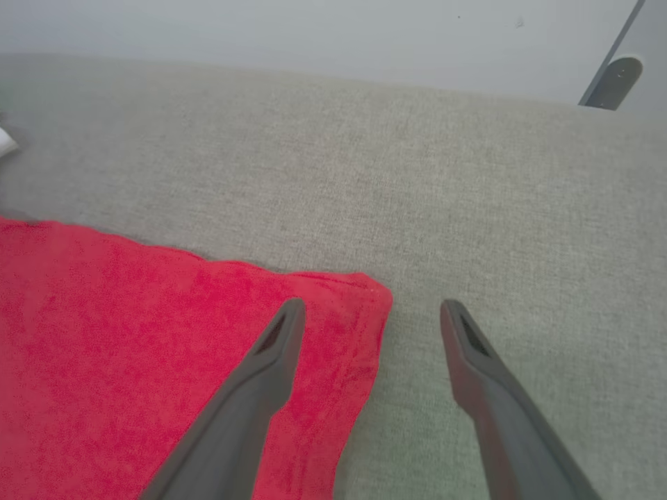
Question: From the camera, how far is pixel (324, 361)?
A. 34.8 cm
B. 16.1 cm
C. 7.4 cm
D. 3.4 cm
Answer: B

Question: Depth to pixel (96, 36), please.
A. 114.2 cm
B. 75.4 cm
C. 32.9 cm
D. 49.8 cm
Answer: D

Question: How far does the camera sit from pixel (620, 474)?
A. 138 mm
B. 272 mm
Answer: A

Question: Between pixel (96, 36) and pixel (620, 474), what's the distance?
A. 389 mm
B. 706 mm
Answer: B

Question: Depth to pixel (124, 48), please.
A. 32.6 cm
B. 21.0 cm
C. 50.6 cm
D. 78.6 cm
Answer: C

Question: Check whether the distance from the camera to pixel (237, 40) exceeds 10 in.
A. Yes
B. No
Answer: A

